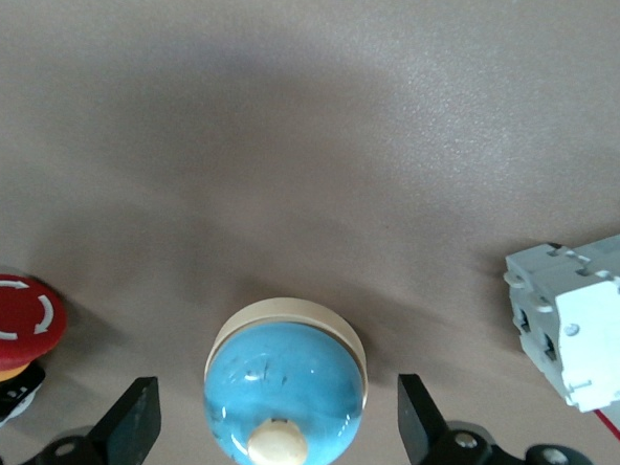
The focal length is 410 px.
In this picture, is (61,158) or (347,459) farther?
(347,459)

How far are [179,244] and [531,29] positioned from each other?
0.453ft

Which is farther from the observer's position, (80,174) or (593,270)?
(80,174)

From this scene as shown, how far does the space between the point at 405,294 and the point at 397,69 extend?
80 mm

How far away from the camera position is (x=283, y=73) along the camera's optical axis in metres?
0.132

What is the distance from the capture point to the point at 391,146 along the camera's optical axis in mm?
138

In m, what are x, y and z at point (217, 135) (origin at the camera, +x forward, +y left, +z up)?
(0.139, 0.032, 0.033)

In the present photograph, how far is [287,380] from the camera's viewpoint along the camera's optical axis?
0.424ft

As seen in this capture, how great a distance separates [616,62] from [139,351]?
0.199 meters

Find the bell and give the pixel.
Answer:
[283,401]

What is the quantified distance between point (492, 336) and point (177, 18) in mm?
160

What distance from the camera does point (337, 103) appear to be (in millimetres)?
135

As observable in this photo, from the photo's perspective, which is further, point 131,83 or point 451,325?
point 451,325

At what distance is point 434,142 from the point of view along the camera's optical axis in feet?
0.450

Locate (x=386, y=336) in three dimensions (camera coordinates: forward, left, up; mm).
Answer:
(159, -30, -41)

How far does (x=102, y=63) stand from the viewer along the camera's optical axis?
0.133 meters

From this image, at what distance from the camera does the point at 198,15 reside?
0.420 ft

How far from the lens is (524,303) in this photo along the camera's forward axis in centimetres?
13.9
